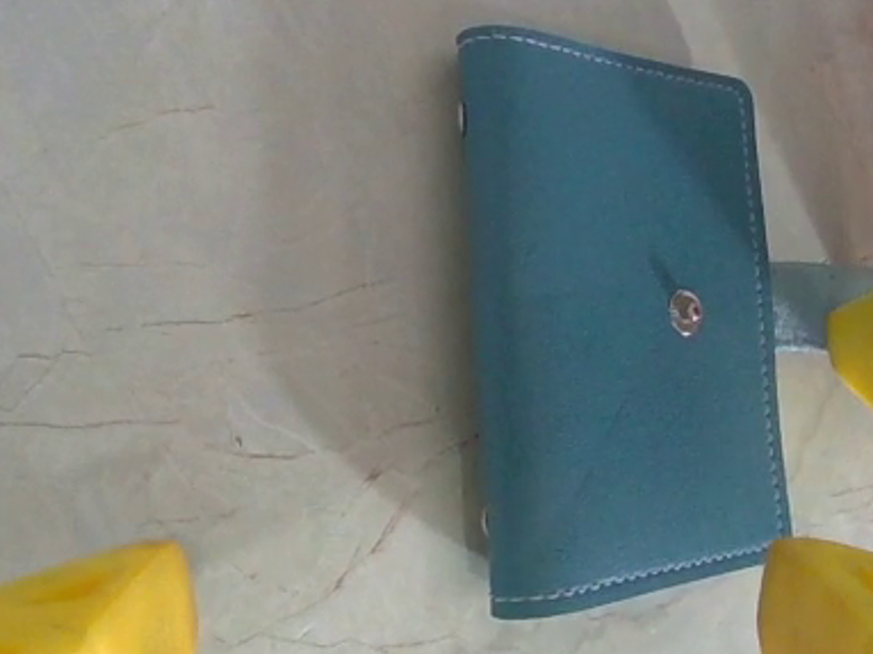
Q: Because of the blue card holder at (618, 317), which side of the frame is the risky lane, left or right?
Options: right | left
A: right
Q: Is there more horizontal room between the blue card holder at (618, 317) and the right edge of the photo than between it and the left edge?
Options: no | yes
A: no
